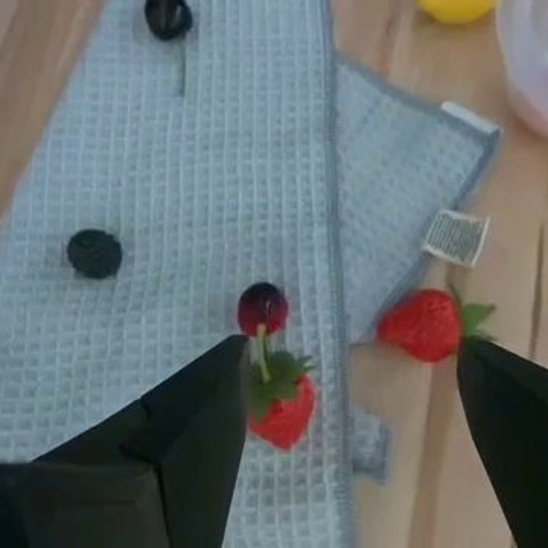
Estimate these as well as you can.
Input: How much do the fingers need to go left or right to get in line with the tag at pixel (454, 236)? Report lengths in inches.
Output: Right 2.1 inches
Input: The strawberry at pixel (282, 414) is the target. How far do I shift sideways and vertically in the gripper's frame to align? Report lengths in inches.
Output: Left 1.0 inches, down 2.4 inches
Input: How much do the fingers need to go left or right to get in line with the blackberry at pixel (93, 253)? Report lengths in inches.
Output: Left 4.4 inches
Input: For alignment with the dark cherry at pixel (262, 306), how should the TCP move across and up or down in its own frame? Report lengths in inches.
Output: Left 1.4 inches, down 1.2 inches
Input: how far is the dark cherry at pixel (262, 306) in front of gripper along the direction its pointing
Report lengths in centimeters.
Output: 9.3 centimeters
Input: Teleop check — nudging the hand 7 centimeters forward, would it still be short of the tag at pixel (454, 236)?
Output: Yep
